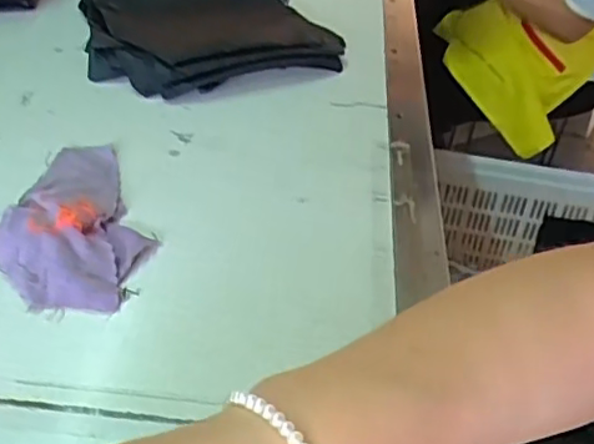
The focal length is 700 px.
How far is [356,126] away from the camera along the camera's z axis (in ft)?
2.815

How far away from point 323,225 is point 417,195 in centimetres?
11.7

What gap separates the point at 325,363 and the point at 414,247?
46.2 cm

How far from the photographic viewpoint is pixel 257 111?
2.898ft

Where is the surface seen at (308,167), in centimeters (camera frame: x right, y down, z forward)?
(1.2, -6.0, 78.7)

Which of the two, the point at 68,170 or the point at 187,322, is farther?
the point at 68,170

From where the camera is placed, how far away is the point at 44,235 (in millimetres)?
632

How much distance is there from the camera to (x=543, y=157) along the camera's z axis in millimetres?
1649

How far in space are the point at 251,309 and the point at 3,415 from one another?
22.5cm

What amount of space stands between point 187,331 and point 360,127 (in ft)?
1.198

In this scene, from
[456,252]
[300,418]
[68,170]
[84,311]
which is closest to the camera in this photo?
[300,418]

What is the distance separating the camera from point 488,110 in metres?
1.677

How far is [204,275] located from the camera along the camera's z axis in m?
0.655

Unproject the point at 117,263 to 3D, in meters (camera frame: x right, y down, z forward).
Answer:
(-0.168, 0.039, 0.645)

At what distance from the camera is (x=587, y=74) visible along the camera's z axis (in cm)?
166.5

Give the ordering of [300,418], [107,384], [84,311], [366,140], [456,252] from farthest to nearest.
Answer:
1. [456,252]
2. [366,140]
3. [84,311]
4. [107,384]
5. [300,418]

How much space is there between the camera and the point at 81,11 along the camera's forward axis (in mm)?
1020

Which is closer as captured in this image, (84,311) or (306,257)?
(84,311)

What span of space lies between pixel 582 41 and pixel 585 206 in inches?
13.89

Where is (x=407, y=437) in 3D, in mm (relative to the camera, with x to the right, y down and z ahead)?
(39, 77, 250)

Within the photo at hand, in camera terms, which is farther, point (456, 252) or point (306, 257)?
point (456, 252)

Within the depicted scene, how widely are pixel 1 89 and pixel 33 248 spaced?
0.357m

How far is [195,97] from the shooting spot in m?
0.896
